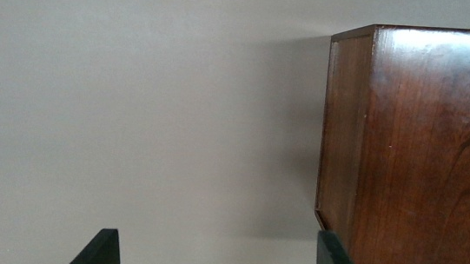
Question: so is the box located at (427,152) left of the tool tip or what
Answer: No

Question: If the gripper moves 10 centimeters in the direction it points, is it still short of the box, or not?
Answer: Yes

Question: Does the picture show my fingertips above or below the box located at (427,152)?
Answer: Below

